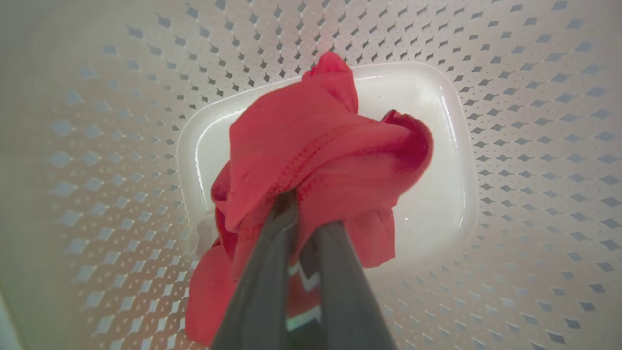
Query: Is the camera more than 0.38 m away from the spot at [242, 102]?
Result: No
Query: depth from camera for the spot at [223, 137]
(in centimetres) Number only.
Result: 21
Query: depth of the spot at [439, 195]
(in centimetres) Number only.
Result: 24
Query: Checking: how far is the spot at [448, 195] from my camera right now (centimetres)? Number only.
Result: 24
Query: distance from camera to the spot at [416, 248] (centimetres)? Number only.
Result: 24
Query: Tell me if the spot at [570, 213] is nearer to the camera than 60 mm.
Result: No
